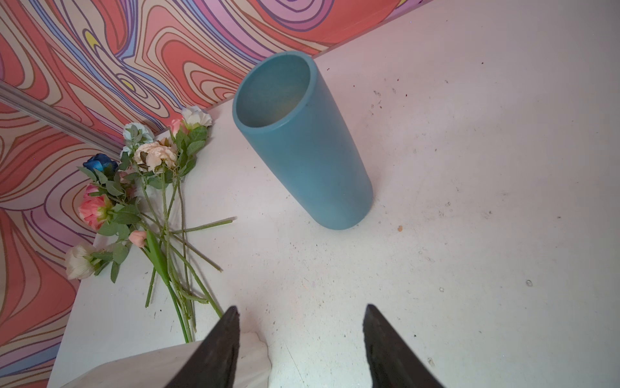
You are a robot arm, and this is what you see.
Q: Say whether the teal cylinder pot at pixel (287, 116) is less than 0.3 metres from the pincer tips.
A: yep
